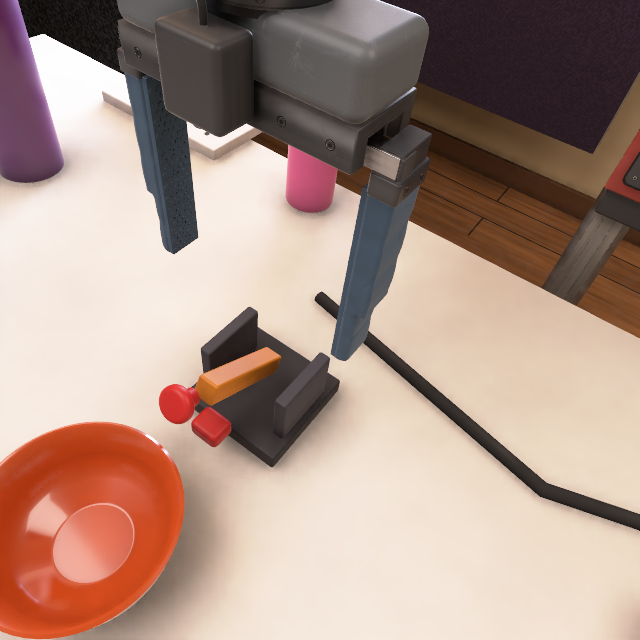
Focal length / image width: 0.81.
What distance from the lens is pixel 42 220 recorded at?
21.26 inches

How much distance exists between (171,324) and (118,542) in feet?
0.629

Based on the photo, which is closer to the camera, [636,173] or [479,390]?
[479,390]

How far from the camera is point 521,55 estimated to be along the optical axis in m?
1.516

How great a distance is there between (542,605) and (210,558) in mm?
226

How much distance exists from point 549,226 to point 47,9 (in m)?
1.665

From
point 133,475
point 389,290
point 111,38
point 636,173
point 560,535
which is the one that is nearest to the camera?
point 133,475

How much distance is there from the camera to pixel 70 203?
561 mm

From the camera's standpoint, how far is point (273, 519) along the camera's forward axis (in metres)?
0.369

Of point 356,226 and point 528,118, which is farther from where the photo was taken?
point 528,118

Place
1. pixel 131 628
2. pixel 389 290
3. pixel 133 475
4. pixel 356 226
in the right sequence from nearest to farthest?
pixel 356 226, pixel 131 628, pixel 133 475, pixel 389 290

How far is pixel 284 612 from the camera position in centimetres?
33.2

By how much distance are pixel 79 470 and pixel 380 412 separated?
0.230 meters

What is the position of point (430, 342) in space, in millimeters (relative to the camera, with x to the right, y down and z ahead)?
(104, 21, 489)

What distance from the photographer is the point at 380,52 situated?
0.176m

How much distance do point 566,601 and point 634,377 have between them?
0.230 meters

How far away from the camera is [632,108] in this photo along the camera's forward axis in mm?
1649

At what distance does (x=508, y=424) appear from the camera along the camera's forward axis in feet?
1.445

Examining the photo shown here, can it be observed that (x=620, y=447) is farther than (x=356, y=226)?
Yes

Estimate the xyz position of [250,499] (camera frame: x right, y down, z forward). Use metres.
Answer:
(-0.050, 0.130, 0.377)

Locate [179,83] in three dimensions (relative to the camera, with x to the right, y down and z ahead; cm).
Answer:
(-5.4, -9.0, 19.9)

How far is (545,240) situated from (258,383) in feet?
5.518

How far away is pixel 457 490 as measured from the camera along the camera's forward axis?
15.65 inches
